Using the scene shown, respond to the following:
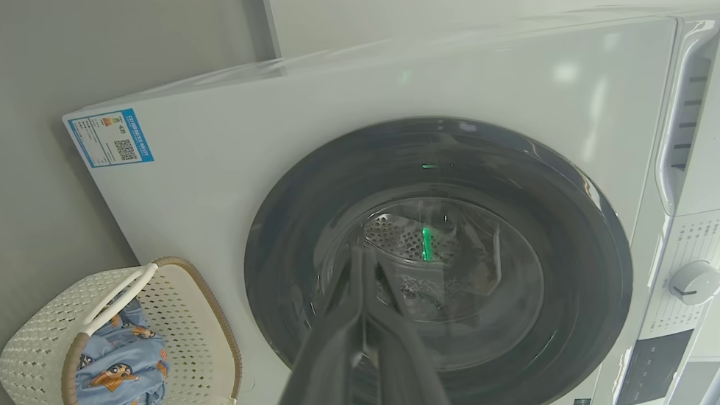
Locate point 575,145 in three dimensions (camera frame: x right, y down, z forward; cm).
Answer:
(20.2, -5.4, 33.9)

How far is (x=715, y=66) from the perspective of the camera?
297 mm

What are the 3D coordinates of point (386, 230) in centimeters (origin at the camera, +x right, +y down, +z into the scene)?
(3.2, 3.3, 44.5)

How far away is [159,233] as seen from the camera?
17.93 inches

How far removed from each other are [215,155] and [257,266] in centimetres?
13.4

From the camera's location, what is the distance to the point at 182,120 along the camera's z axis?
1.253 ft

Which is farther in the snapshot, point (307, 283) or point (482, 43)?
point (307, 283)

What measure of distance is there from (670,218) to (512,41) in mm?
257

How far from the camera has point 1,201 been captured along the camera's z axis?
353 millimetres

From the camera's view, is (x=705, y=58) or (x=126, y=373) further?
(x=126, y=373)

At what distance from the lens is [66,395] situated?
308 millimetres

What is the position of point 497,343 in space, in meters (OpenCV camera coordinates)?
(0.177, 0.181, 0.474)

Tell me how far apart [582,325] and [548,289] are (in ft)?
0.176

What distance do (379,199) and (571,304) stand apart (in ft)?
0.807

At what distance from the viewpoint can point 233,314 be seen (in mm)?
506

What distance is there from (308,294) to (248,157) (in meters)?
0.186

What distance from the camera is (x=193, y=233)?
0.451m

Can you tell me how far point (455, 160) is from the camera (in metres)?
0.359

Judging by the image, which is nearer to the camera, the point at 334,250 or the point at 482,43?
the point at 482,43

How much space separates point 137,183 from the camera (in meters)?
0.425

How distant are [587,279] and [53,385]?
0.529 metres
